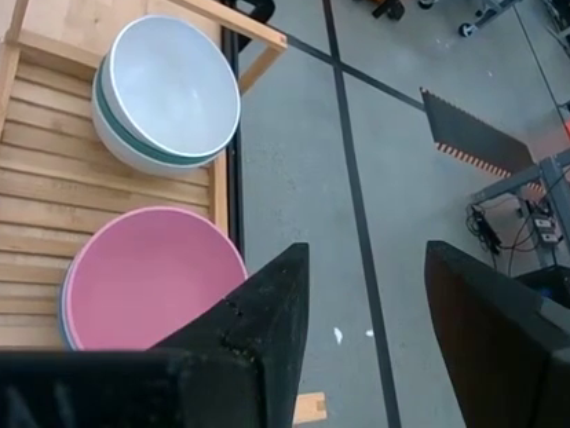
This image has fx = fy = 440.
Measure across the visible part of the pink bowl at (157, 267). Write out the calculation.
Real size: about 14.0 cm
Opposite edges: (67, 327), (215, 228)
Apparent size = sqrt((215 - 67)^2 + (327 - 228)^2) = 178 px
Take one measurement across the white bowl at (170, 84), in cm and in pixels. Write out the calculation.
Real size: about 13.8 cm
Opposite edges: (109, 54), (238, 119)
Apparent size = sqrt((238 - 109)^2 + (119 - 54)^2) = 144 px
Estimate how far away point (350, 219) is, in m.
1.986
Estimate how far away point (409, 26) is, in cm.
308.6
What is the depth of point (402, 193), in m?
2.270
